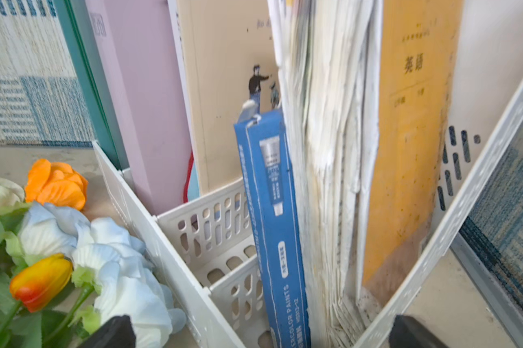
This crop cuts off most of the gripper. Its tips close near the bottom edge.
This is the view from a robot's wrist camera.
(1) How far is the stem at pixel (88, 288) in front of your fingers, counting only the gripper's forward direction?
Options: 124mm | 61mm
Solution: 124mm
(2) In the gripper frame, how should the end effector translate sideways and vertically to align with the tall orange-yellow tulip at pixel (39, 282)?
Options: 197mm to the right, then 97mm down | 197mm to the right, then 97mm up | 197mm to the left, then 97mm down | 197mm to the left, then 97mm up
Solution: 197mm to the left, then 97mm down
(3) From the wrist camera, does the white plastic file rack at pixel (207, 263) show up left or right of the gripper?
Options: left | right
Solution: left
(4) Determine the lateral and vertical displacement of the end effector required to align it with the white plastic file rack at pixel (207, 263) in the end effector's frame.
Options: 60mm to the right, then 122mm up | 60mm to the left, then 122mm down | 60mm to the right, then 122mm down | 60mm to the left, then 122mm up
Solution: 60mm to the left, then 122mm down
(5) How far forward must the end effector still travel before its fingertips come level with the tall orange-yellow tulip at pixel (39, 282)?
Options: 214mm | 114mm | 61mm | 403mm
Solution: 114mm
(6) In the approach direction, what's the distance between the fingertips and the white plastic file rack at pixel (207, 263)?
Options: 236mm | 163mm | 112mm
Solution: 163mm
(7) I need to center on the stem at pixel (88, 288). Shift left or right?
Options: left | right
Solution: left
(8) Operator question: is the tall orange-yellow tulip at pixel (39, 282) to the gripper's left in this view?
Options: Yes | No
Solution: Yes
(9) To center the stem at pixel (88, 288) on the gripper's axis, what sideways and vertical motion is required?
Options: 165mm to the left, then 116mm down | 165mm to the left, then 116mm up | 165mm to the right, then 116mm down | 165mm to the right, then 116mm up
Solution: 165mm to the left, then 116mm down
